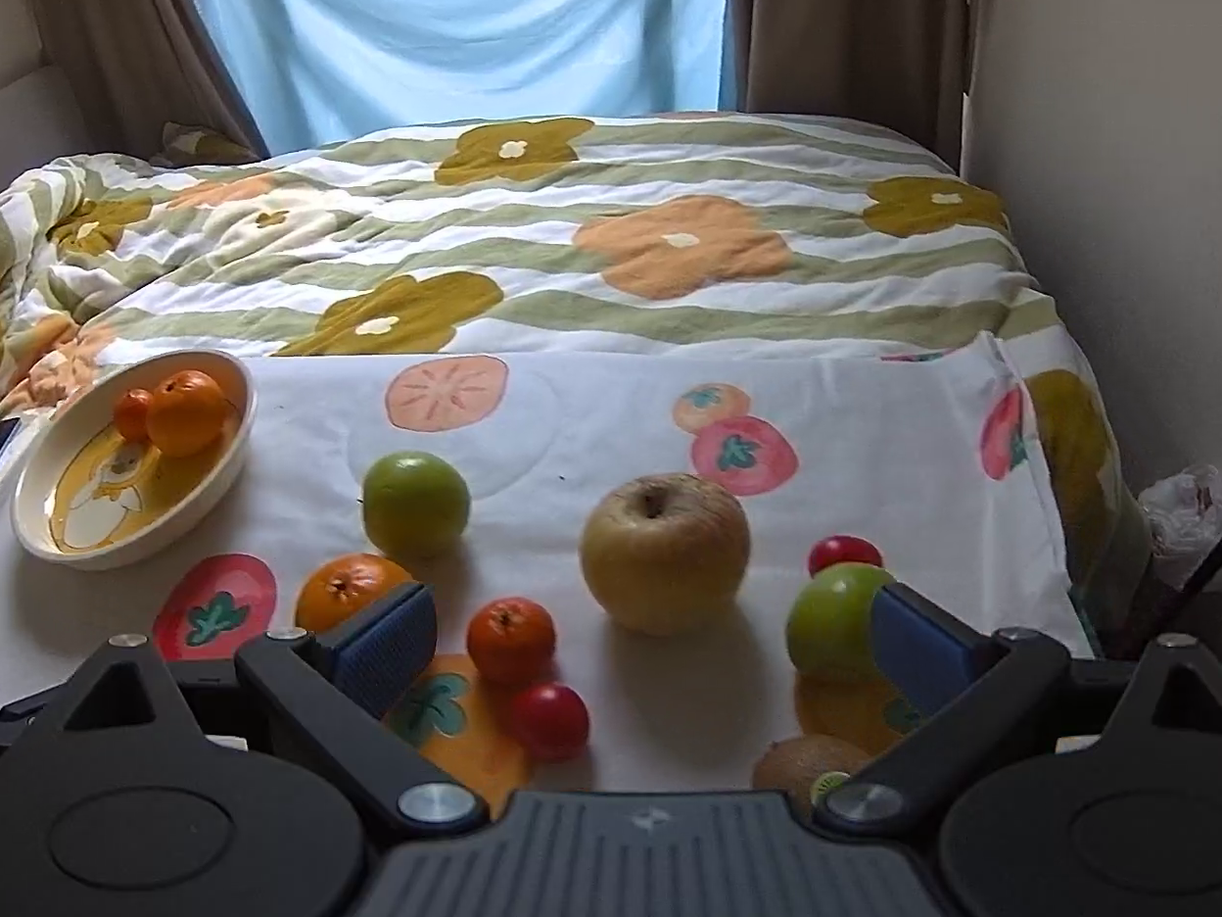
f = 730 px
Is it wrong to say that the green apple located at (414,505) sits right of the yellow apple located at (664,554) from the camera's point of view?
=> yes
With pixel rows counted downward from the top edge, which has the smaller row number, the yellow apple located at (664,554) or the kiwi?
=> the yellow apple
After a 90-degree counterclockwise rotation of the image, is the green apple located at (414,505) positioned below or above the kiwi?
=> below
